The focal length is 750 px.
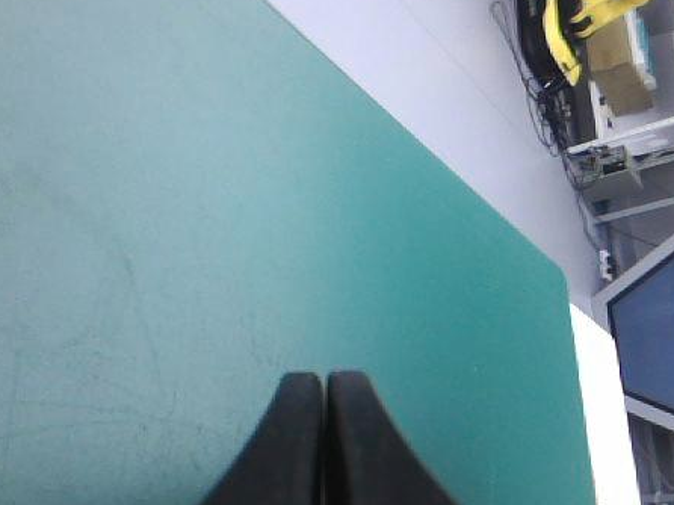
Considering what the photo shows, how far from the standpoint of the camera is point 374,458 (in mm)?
89

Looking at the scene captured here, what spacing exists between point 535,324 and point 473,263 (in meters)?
0.162

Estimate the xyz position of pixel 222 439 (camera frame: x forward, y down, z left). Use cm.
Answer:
(41.4, 10.2, 6.3)

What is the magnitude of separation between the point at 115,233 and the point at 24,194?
53 mm

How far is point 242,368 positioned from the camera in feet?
1.427

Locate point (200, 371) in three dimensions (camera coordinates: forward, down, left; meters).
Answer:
(0.409, 0.065, 0.075)

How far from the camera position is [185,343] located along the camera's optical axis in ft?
1.325

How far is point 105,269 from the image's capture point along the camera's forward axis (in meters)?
0.374

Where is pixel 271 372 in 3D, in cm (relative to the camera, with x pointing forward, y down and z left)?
(45.5, 7.3, 4.0)

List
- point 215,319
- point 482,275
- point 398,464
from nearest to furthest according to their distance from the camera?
point 398,464 < point 215,319 < point 482,275

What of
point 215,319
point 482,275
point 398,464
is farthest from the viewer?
point 482,275

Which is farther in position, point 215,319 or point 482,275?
point 482,275

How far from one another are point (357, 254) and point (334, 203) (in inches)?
1.73

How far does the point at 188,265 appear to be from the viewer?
41.7 cm

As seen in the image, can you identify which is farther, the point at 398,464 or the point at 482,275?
the point at 482,275

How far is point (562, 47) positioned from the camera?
4731mm

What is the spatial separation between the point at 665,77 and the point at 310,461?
5.505m

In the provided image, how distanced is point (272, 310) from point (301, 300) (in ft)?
0.107

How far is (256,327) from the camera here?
1.481 feet

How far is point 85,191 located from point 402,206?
0.343 metres

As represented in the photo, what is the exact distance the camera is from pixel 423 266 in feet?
2.194

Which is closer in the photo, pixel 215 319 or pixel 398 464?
pixel 398 464

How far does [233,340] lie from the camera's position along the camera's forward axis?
433 mm
